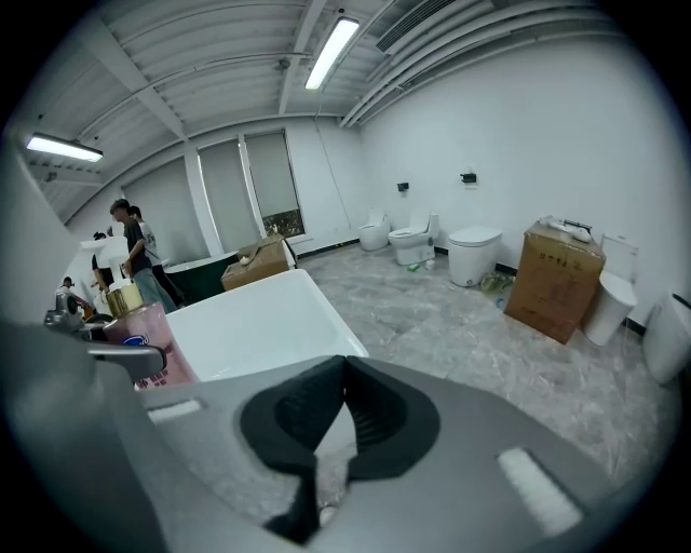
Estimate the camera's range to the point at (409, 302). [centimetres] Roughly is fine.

About 143 cm from the camera.

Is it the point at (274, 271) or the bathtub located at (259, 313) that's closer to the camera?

The bathtub located at (259, 313) is closer to the camera.

